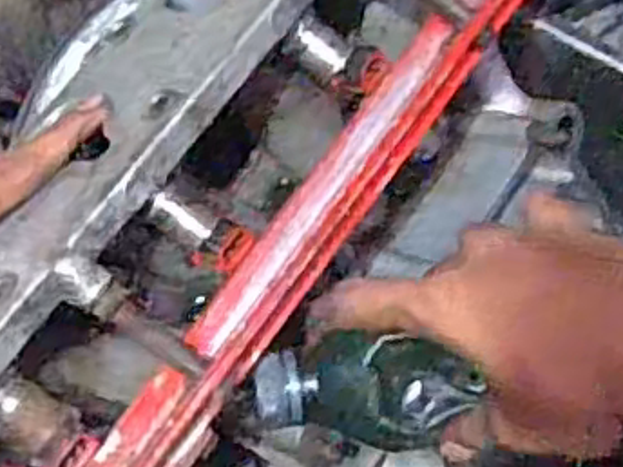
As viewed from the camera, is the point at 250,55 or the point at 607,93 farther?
the point at 607,93

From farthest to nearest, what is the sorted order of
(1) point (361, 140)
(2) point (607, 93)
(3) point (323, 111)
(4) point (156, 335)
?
(2) point (607, 93), (3) point (323, 111), (1) point (361, 140), (4) point (156, 335)

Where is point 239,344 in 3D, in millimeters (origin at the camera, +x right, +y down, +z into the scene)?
(-27, 42, 386)

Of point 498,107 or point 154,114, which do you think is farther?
point 498,107

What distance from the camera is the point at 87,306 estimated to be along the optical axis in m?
0.371

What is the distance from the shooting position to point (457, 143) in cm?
54.8

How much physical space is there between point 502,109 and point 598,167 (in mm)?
61

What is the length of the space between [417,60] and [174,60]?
0.102 metres

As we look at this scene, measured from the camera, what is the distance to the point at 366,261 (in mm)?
528

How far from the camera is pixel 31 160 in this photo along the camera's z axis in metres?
0.395

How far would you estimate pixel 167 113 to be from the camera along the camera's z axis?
0.395 meters

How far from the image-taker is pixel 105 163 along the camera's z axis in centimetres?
39.2

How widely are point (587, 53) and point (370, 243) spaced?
15.3 cm

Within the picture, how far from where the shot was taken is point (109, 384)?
1.399 feet

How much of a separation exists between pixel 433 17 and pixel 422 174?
13.1cm

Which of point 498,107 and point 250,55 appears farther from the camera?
point 498,107

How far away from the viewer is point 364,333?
410mm

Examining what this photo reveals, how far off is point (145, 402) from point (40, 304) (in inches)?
2.11

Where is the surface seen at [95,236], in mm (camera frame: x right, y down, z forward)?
(-79, 1, 378)

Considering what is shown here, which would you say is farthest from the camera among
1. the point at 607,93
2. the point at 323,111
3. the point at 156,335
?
the point at 607,93

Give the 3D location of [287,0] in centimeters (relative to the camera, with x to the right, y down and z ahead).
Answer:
(-1.0, -9.4, 41.1)

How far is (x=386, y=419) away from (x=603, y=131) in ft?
0.721

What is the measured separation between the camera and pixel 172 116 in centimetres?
39.3
